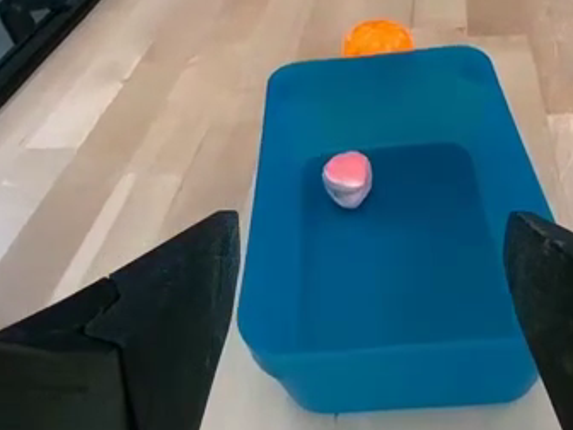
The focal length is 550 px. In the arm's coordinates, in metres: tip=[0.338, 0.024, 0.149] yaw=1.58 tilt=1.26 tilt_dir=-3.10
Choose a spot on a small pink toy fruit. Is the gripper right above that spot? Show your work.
Small pink toy fruit: at (348, 178)
Going straight down, the gripper lands: below the picture
Gap right in the picture ≈ -0.013 m
Gap up in the picture ≈ 0.157 m
Picture right, in the arm's axes = (cos(yaw), sin(yaw)) = (cos(1.58), sin(1.58)) = (-0.009, 1.000)
Picture up, in the arm's axes = (-sin(yaw), cos(yaw)) = (-1.000, -0.009)
Move = gap right · picture right + gap up · picture up = -0.013 · (-0.009, 1.000) + 0.157 · (-1.000, -0.009) = (-0.157, -0.014) m
Target = tip + move = (0.338, 0.024) + (-0.157, -0.014) = (0.181, 0.010) m
Distance to move = √((-0.157)² + (-0.014)²) = 0.158 m
Lined up (within 0.02 m)? 0.158 ≥ 0.02, so no
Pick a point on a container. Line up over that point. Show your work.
Container: at (379, 321)
Going straight down, the gripper lands: below the picture
Gap right in the picture ≈ -0.003 m
Gap up in the picture ≈ 0.083 m
Picture right, in the arm's axes = (cos(yaw), sin(yaw)) = (cos(1.58), sin(1.58)) = (-0.009, 1.000)
Picture up, in the arm's axes = (-sin(yaw), cos(yaw)) = (-1.000, -0.009)
Move = gap right · picture right + gap up · picture up = -0.003 · (-0.009, 1.000) + 0.083 · (-1.000, -0.009) = (-0.083, -0.004) m
Target = tip + move = (0.338, 0.024) + (-0.083, -0.004) = (0.255, 0.020) m
Distance to move = √((-0.083)² + (-0.004)²) = 0.083 m
Lined up before the move (within 0.02 m)? 0.083 ≥ 0.02, so no
